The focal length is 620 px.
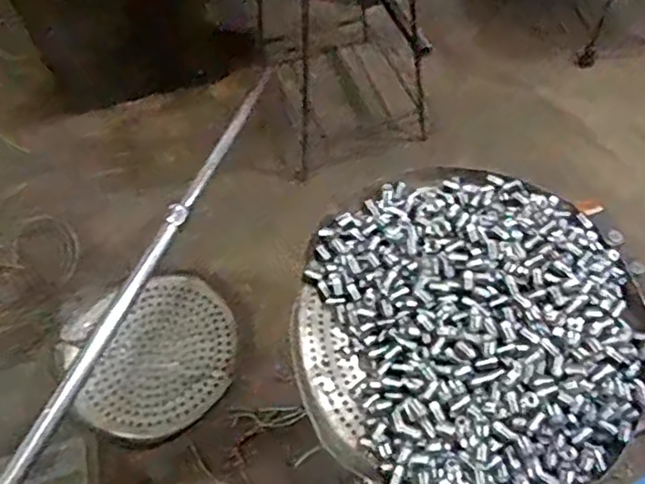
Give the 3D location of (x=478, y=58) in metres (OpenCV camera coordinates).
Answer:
(0.443, -0.519, 1.731)

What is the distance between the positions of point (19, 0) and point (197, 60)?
0.448m

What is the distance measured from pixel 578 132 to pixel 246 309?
1019 millimetres

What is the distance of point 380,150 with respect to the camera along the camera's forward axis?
69.14 inches

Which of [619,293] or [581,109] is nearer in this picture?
[619,293]

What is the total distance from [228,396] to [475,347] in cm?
84.5

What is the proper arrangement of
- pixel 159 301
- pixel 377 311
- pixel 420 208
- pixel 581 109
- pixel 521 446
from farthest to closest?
pixel 581 109 → pixel 159 301 → pixel 420 208 → pixel 377 311 → pixel 521 446

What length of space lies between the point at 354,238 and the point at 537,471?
0.312 meters

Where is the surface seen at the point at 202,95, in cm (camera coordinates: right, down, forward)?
(-34.3, -42.1, 179.4)

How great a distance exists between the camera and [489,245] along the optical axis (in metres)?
0.670

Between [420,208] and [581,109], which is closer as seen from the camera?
[420,208]

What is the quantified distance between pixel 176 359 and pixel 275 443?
0.296m

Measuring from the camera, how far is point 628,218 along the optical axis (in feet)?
4.912

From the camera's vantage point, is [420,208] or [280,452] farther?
[280,452]

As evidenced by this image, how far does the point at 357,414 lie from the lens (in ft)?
2.131

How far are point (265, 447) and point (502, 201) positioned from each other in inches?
32.51

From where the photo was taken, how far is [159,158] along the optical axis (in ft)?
5.964

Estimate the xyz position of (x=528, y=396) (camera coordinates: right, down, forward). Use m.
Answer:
(0.199, 0.149, 0.588)

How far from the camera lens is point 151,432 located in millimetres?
1329

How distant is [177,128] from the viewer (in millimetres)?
1811

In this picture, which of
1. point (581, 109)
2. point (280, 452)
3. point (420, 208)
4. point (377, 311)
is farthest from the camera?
point (581, 109)

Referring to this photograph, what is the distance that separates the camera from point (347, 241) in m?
0.719

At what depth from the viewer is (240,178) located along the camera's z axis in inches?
65.70
